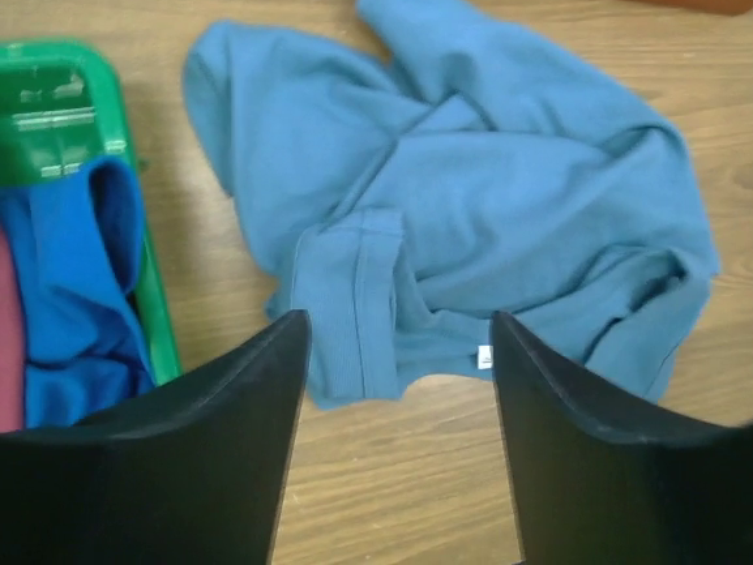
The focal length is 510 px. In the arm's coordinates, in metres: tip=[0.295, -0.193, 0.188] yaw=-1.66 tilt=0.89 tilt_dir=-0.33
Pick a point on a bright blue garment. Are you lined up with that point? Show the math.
Bright blue garment: at (450, 183)
Going straight down, the gripper lands at: (345, 292)
Error right in the picture ≈ 0.063 m
Error up in the picture ≈ 0.059 m
Picture right, in the arm's axes = (cos(yaw), sin(yaw)) = (cos(-1.66), sin(-1.66)) = (-0.089, -0.996)
Picture up, in the arm's axes = (-sin(yaw), cos(yaw)) = (0.996, -0.089)
Move = error right × picture right + error up × picture up = 0.063 × (-0.089, -0.996) + 0.059 × (0.996, -0.089) = (0.053, -0.068) m
New position = tip + move = (0.295, -0.193) + (0.053, -0.068) = (0.348, -0.261) m
Distance to move = √(0.053² + (-0.068)²) = 0.086 m
Lined up (within 0.02 m)? 0.086 ≥ 0.02, so no
